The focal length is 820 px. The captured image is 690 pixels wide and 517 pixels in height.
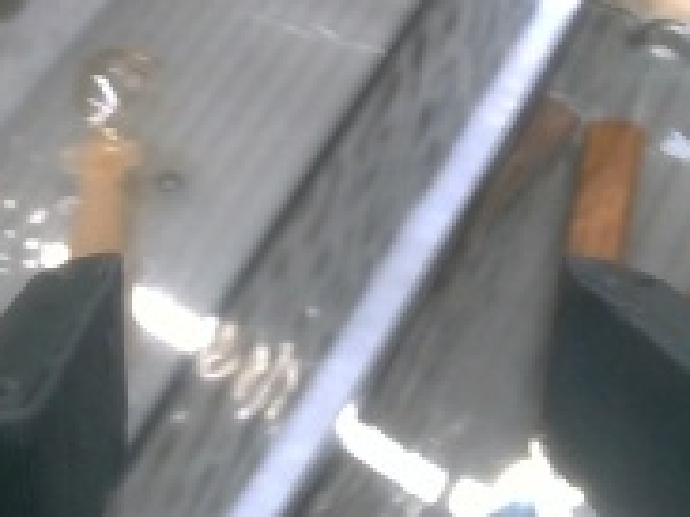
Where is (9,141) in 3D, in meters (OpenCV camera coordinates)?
(-0.121, -0.042, 0.285)

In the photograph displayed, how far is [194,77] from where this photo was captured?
29.0cm

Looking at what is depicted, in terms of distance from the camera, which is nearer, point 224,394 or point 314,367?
point 224,394

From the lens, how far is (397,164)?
0.22 m

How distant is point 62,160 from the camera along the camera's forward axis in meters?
0.28

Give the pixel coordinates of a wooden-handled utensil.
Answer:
(103, 190)

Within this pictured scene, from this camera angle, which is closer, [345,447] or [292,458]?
[345,447]

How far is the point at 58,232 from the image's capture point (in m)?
0.26

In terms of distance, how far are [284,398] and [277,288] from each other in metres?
0.05

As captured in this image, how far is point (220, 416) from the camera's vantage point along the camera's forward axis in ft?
0.59

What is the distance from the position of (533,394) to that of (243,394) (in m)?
0.08

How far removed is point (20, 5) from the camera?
0.28 meters

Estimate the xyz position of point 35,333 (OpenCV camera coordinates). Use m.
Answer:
(-0.031, 0.007, 0.079)

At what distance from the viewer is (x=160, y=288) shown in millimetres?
250

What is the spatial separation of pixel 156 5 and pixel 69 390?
10.36 inches

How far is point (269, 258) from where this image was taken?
167mm

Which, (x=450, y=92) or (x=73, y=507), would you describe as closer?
(x=73, y=507)

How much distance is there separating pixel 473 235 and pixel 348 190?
0.03m
